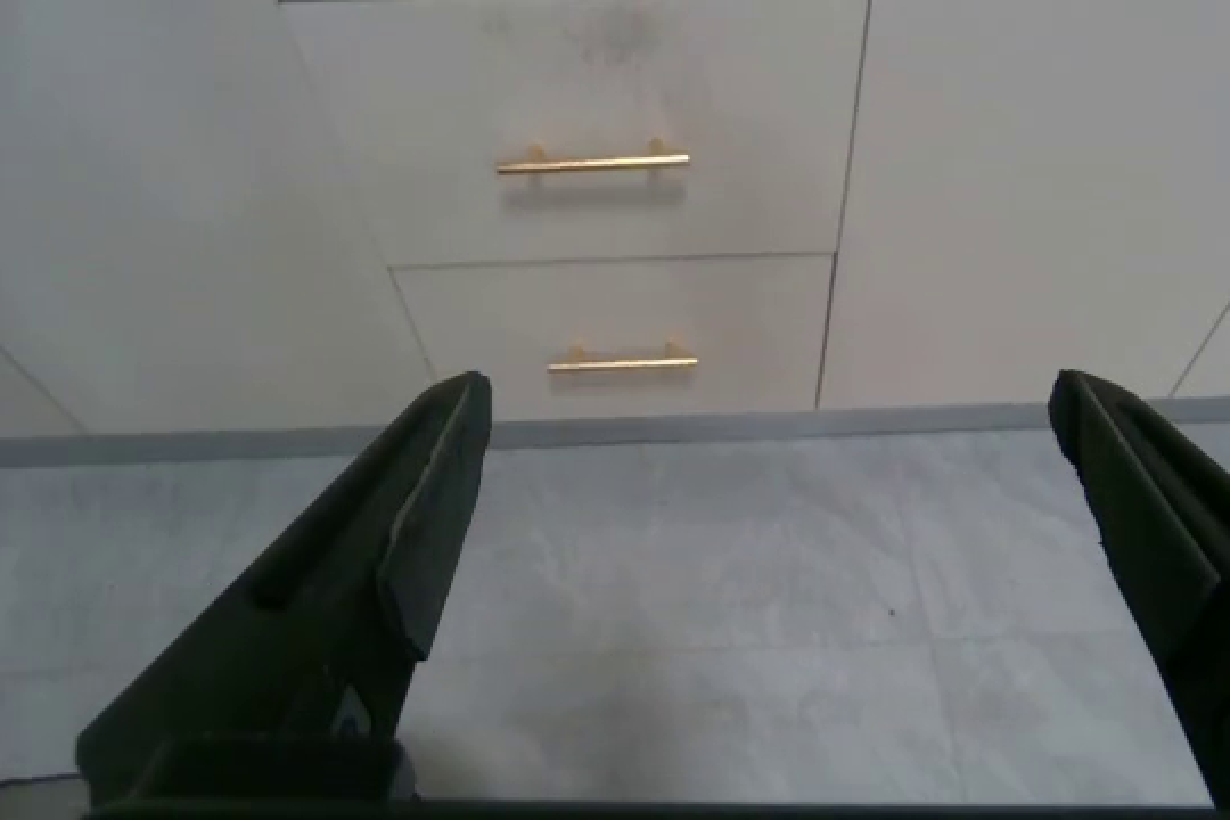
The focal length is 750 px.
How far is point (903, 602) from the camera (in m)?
0.806
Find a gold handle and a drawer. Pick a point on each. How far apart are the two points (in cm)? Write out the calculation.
Gold handle: pixel (661, 158), depth ≈ 59.7 cm
Drawer: pixel (458, 80), depth ≈ 55.7 cm
Offset in the image plane ≈ 15.5 cm
Depth offset = 59.7 − 55.7 = 4.0 cm
Straight-line distance = √(offset in the image plane² + depth offset²) = √(15.5² + 4.0²) = 16.0 cm
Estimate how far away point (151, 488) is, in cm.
92.7
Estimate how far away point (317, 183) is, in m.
0.617
